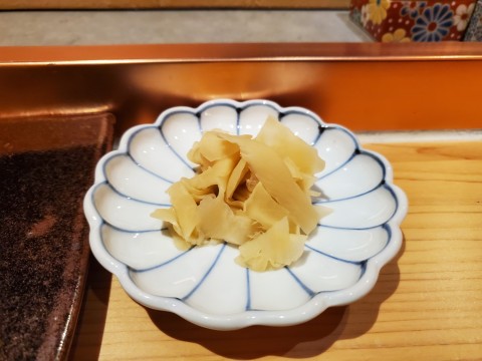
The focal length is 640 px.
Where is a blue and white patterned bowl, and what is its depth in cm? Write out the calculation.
Position in the image: (214, 268)
Edges: (87, 214), (401, 235)
Apparent span = sqrt((401 - 87)^2 + (235 - 214)^2) = 315 px
Physical span ≈ 11.1 cm
Depth = focal length * physical span / apparent span = 640 * 11.1 / 315 = 22.6 cm
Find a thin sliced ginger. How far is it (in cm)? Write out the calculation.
Position in the image: (248, 196)
Edges: (154, 216), (322, 167)
Apparent span = sqrt((322 - 154)^2 + (216 - 167)^2) = 175 px
Physical span ≈ 6.2 cm
Depth = focal length * physical span / apparent span = 640 * 6.2 / 175 = 22.7 cm
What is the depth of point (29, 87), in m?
0.264
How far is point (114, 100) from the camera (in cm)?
27.4
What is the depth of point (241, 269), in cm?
21.9
